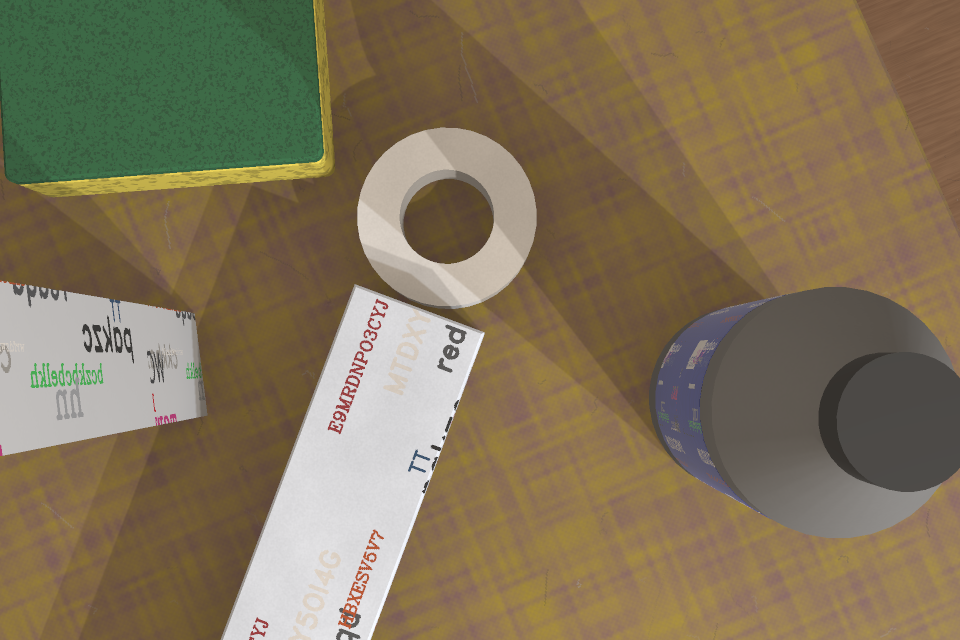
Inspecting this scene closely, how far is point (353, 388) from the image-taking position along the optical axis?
13.90 inches

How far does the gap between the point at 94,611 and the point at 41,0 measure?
8.19 inches

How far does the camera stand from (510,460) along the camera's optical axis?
1.280 feet

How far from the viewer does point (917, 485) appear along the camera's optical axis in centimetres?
23.7

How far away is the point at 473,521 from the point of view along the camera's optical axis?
0.389 m

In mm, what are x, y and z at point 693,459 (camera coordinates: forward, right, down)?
(332, 64, 42)

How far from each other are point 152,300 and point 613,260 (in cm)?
16.4

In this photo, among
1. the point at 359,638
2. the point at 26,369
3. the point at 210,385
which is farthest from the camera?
the point at 210,385

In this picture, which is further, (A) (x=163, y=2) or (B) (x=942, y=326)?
(B) (x=942, y=326)

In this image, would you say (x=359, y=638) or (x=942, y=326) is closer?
(x=359, y=638)

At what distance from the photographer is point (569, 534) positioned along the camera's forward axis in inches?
15.32

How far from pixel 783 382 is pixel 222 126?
198 mm

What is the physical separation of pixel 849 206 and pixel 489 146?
130 mm

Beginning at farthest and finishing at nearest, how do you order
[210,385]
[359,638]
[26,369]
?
1. [210,385]
2. [359,638]
3. [26,369]

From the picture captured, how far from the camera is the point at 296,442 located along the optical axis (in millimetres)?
353

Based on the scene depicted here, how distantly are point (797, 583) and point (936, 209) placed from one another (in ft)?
0.463

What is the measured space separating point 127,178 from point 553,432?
0.168 metres

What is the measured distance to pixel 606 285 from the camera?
15.45 inches

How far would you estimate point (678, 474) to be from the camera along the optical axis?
1.279ft

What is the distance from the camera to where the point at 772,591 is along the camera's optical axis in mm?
388

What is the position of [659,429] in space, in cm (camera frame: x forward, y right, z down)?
(37.8, 6.1, 3.7)

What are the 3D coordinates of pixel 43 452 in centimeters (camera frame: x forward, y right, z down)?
(39.0, -15.4, 4.7)
